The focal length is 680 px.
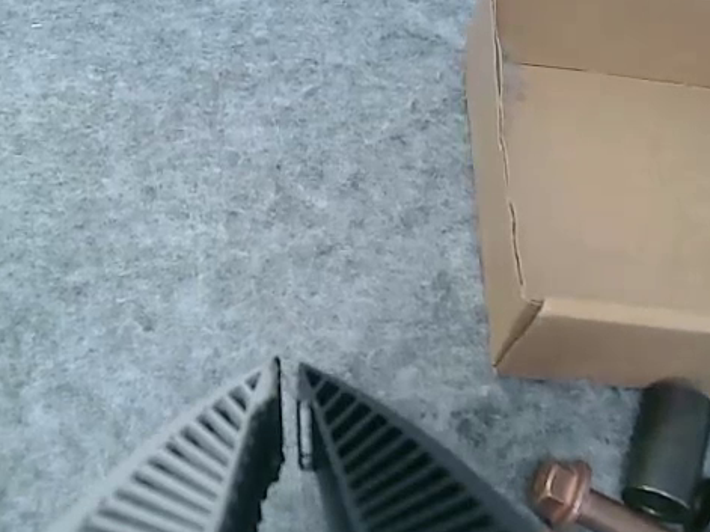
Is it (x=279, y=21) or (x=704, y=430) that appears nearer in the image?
(x=704, y=430)

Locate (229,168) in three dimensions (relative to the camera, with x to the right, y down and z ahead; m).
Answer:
(-0.047, -0.037, 0.255)

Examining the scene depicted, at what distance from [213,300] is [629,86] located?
0.210 metres

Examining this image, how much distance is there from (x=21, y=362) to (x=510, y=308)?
0.482 feet

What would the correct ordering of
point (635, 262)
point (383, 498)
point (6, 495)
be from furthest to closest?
point (635, 262), point (6, 495), point (383, 498)

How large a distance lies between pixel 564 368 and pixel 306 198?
10.8cm

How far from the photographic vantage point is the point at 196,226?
0.781 feet

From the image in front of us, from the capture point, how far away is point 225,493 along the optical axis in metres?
0.094

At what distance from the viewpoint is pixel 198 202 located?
244 mm

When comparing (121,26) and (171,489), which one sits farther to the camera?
(121,26)

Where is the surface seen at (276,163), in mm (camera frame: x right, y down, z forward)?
(-30, -39, 258)

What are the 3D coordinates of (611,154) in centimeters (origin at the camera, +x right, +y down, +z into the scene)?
(10.7, -4.6, 28.3)

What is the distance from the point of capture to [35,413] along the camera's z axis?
19.8cm

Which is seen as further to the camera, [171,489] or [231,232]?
[231,232]

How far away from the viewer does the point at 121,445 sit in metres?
0.193

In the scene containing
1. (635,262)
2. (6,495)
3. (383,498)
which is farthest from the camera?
(635,262)

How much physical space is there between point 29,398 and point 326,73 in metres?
0.171

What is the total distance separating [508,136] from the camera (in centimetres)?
28.4

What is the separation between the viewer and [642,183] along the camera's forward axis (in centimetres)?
27.5

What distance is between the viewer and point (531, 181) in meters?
0.272

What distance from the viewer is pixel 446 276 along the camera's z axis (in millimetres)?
236

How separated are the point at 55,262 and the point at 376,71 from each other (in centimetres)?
15.2

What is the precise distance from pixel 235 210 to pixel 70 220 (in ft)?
0.184
